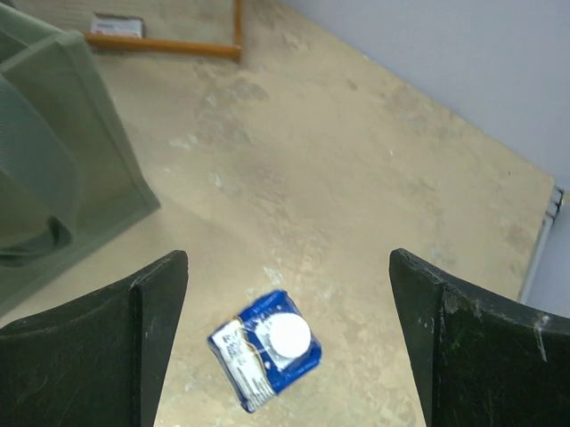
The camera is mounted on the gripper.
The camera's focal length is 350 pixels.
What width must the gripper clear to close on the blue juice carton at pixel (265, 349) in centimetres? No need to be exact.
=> 6 centimeters
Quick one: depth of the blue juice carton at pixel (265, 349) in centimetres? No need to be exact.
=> 23 centimeters
